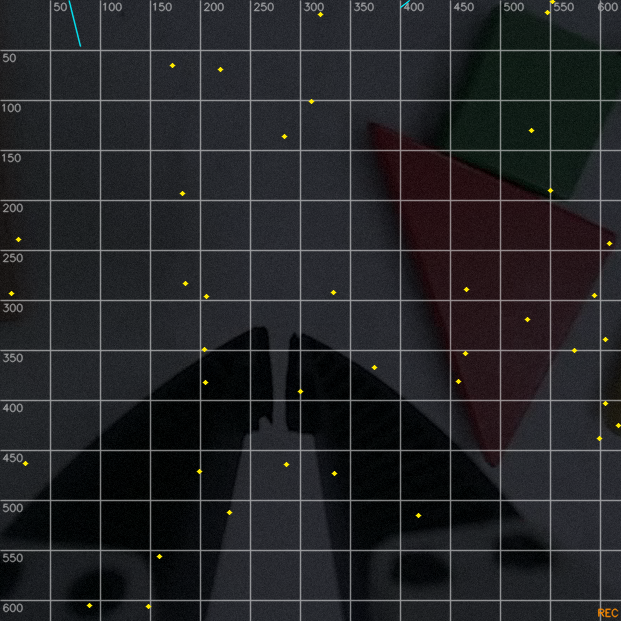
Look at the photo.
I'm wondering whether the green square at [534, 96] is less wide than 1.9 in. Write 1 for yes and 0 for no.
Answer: 1
